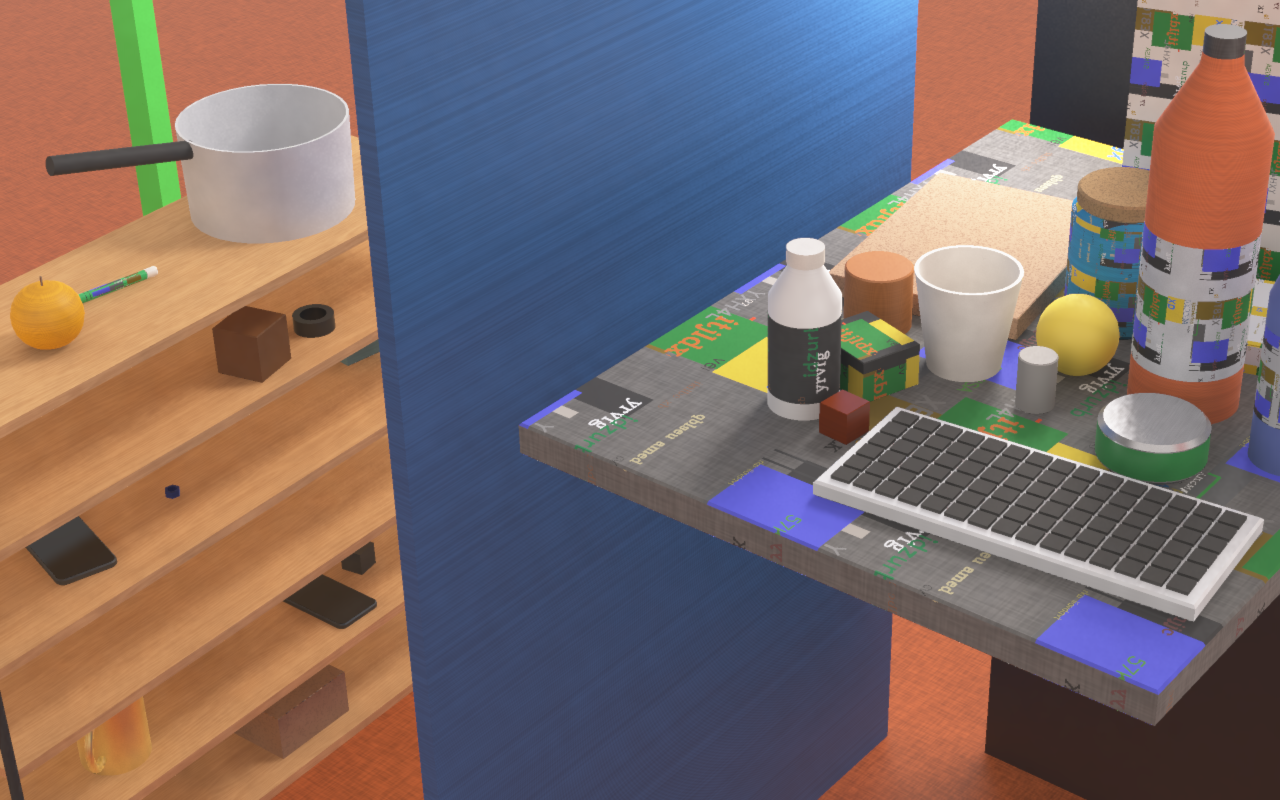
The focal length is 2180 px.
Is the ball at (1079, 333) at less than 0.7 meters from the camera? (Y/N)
N
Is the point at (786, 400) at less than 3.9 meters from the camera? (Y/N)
Y
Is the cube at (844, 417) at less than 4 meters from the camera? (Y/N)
Y
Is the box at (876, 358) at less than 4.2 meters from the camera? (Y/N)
Y
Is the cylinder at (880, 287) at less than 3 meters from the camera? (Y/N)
Y
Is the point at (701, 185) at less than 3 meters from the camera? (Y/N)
Y
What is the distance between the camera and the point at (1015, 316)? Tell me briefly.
The point at (1015, 316) sits about 1.83 meters away.
